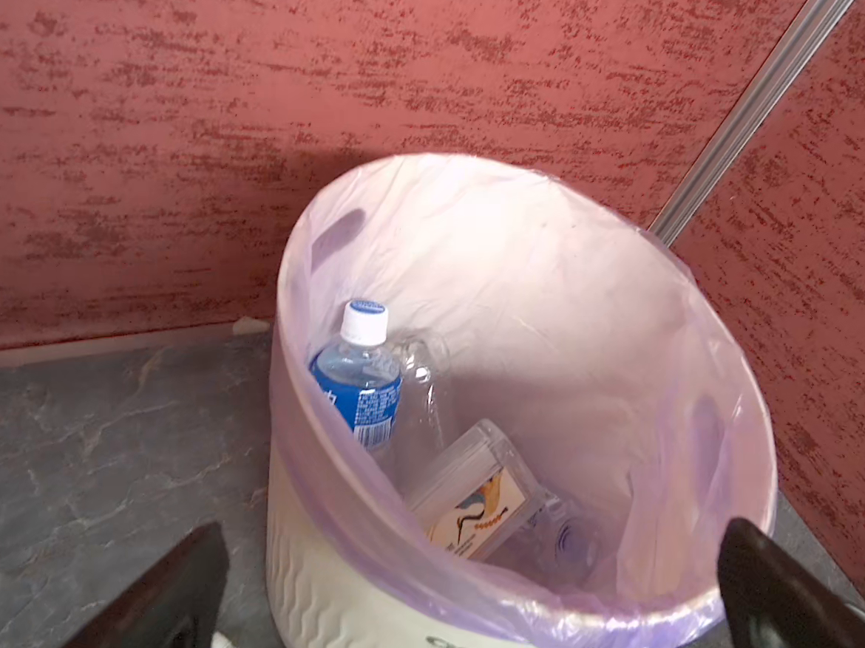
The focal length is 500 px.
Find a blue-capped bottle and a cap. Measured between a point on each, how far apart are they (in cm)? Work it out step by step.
Blue-capped bottle: pixel (355, 369), depth ≈ 33.3 cm
Cap: pixel (366, 316), depth ≈ 33.3 cm
Difference in the image plane ≈ 3.3 cm
Depth difference = 33.3 - 33.3 = 0.0 cm
Total distance = √(difference in the image plane² + depth difference²) = √(3.3² + 0.0²) = 3.3 cm
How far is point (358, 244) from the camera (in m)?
0.327
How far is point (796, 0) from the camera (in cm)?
60.9
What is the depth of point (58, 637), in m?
0.331
